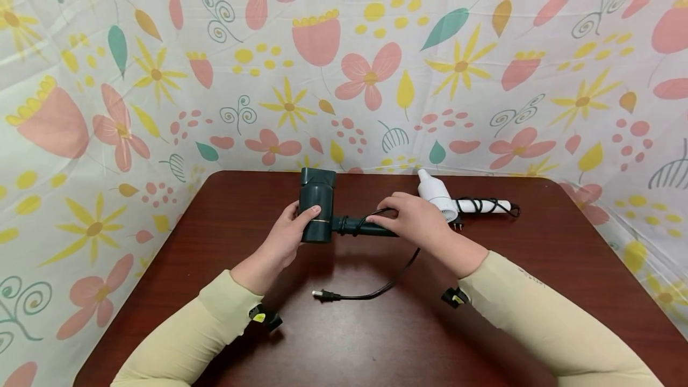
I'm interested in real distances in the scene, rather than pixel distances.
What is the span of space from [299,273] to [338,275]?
0.267 ft

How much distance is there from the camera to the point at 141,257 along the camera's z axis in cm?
51.6

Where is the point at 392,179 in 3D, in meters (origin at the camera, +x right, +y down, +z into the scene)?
(0.177, -0.048, 0.783)

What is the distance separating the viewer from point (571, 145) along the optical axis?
2.105ft

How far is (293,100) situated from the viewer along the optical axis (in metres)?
0.578

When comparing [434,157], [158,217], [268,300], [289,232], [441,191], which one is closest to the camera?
[289,232]

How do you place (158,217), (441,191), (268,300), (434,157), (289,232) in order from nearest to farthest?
(289,232), (268,300), (158,217), (441,191), (434,157)

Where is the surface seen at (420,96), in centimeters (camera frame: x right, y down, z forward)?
(18.6, -23.5, 55.4)

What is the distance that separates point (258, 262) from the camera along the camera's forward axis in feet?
1.293

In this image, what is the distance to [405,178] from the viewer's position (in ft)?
2.512

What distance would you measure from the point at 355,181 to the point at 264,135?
328 mm

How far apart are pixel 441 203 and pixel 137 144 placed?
627mm

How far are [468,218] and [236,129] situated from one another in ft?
2.061

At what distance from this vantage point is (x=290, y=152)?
717 mm

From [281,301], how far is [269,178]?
523 millimetres

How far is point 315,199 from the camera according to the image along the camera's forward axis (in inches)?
18.42

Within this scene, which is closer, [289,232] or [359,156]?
[289,232]

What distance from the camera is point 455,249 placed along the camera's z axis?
35.7 cm

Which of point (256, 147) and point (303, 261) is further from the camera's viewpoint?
point (256, 147)

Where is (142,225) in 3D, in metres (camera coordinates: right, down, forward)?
(-0.369, 0.068, 0.491)

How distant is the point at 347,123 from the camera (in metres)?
0.626

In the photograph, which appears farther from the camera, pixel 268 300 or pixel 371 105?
pixel 371 105

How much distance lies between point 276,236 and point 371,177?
1.550 feet
